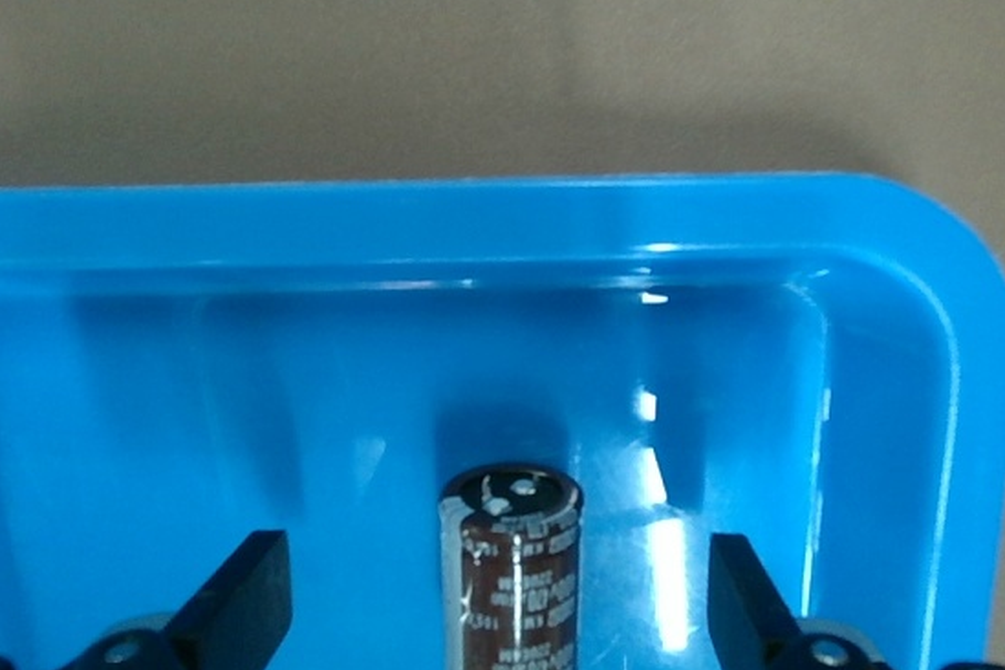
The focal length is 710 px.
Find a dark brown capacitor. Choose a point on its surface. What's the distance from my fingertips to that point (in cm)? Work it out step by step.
Where the fingertips would meet: pixel (499, 572), depth ~ 16.4 cm
Dark brown capacitor: pixel (513, 590), depth ~ 13.7 cm
Ahead = object depth - fingertip depth = 13.7 - 16.4 = -2.7 cm
Right of the fingertips ~ 0.4 cm
Down from the fingertips ~ -0.7 cm
Straight-line distance = sqrt(ahead**2 + right**2 + down**2) = sqrt((-2.7)**2 + 0.4**2 + (-0.7)**2) = 2.8 cm
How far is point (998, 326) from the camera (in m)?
0.124
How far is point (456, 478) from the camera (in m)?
0.154
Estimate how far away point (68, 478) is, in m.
0.165
